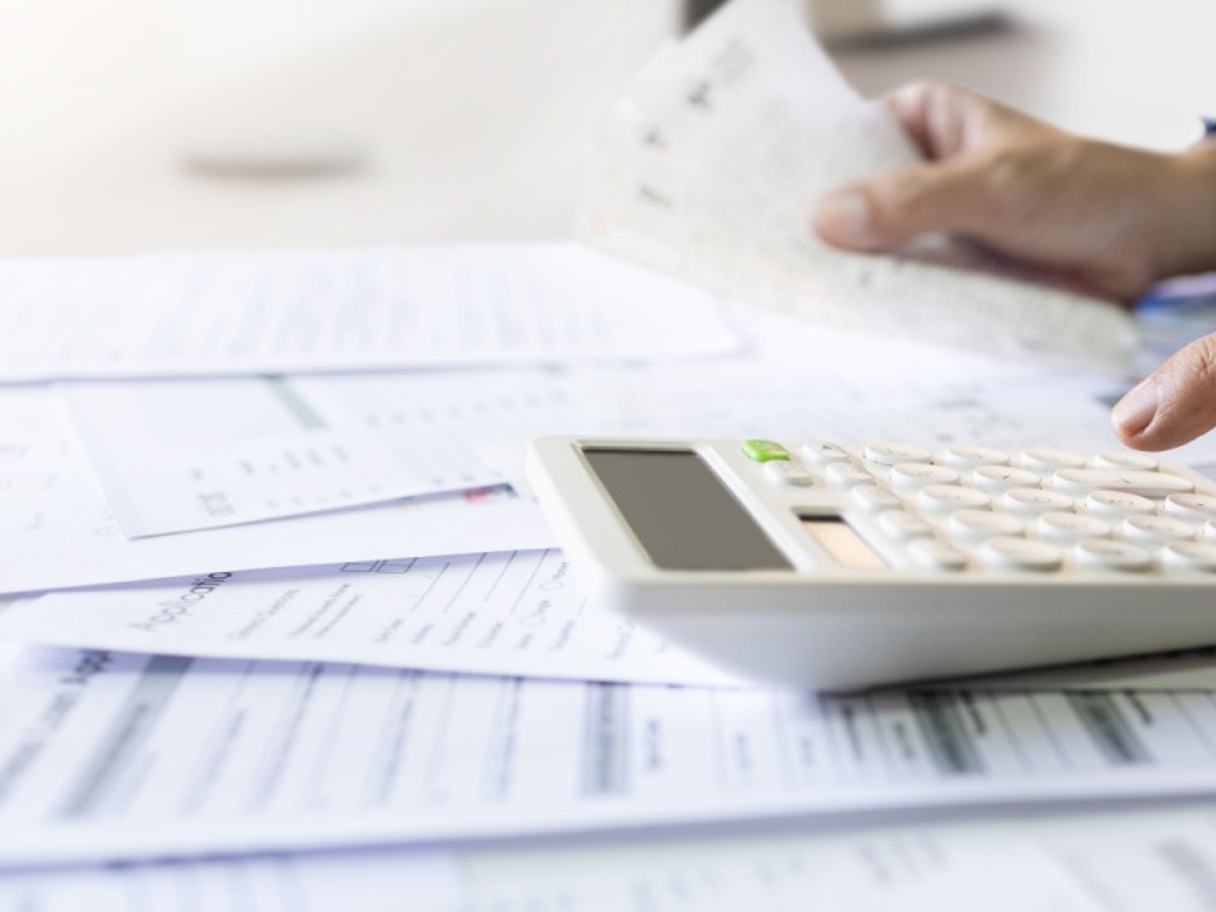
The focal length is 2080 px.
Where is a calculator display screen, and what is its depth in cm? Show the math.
Position in the image: (684, 511)
Edges: (584, 450), (795, 567)
Span in the image = sqrt((795 - 584)**2 + (567 - 450)**2) = 241 px
Actual span ~ 4.5 cm
Distance = focal length * actual span / span in the image = 2080 * 4.5 / 241 = 38.8 cm
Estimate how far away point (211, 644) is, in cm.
37.4
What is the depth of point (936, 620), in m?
0.359
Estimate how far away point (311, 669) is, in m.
0.372
